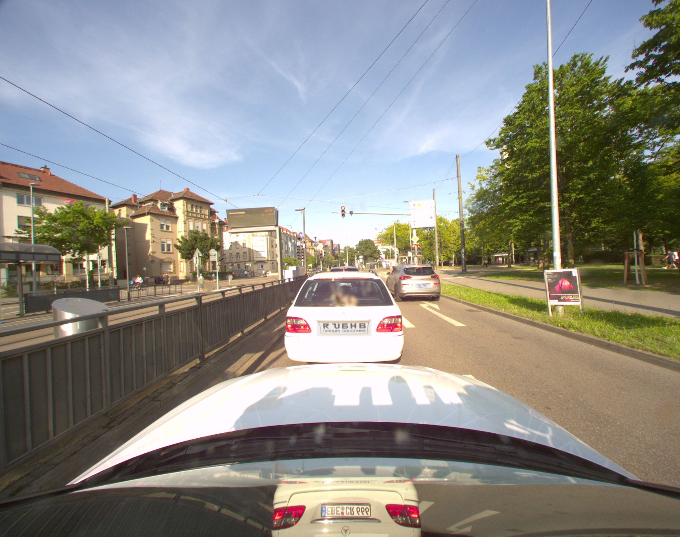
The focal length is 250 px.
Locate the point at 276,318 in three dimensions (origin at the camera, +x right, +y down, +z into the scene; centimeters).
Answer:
(-186, 138, 692)

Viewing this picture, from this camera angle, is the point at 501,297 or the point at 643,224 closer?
the point at 501,297

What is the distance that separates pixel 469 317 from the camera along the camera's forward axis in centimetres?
741

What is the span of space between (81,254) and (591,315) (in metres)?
42.5

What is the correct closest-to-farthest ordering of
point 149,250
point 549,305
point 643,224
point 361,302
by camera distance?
1. point 361,302
2. point 549,305
3. point 643,224
4. point 149,250

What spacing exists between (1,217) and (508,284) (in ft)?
170

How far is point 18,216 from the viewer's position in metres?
30.9

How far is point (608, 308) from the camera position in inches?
260

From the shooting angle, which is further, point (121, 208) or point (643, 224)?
point (121, 208)

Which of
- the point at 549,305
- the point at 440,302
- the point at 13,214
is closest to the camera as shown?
the point at 549,305

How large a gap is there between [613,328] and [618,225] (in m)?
9.47

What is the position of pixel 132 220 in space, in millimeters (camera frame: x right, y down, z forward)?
(-38241, -8332, 45782)

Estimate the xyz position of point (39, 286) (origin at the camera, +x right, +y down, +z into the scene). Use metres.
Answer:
(-34.14, 2.12, 28.45)

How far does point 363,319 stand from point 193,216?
54964 millimetres

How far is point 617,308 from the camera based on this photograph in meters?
6.71

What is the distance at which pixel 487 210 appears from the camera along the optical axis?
22.9 metres

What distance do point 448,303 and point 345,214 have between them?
1103 centimetres

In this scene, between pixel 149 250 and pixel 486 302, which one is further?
pixel 149 250

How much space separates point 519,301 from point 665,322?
12.0ft

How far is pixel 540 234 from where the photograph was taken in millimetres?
15279

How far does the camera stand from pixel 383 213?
19310 millimetres

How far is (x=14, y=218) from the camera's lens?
3058cm

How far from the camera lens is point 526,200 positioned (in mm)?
14134
